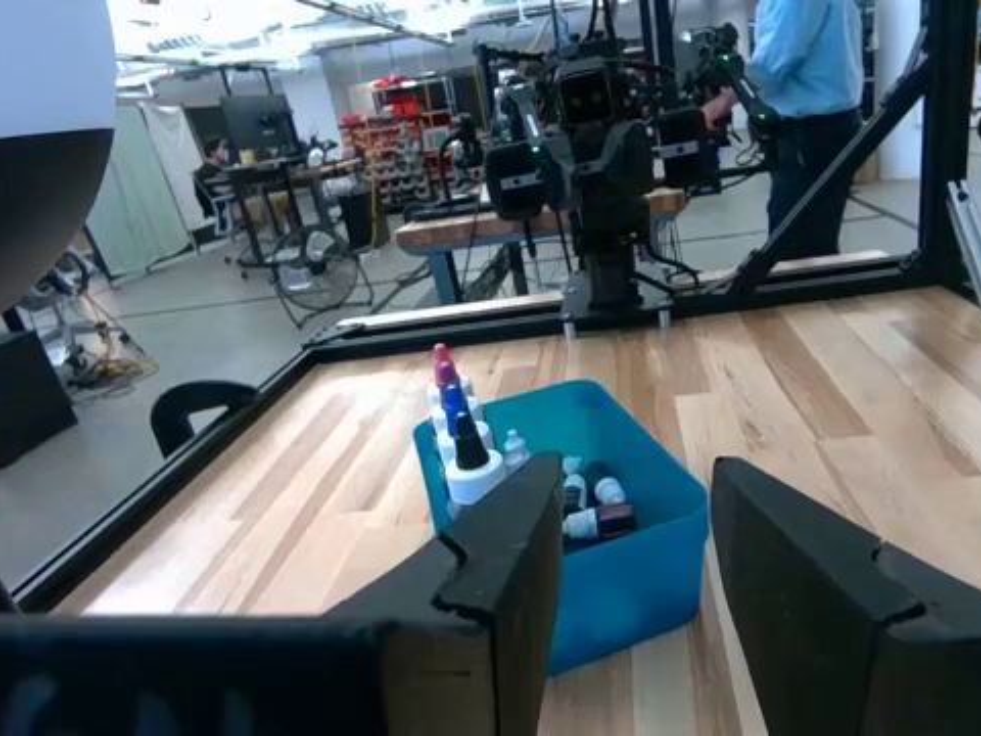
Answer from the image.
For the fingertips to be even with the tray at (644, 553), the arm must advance 0.159 m.
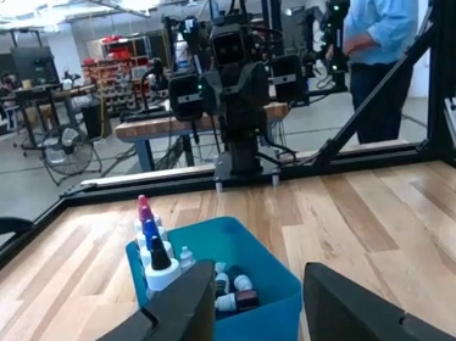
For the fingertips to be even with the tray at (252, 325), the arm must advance 0.156 m.
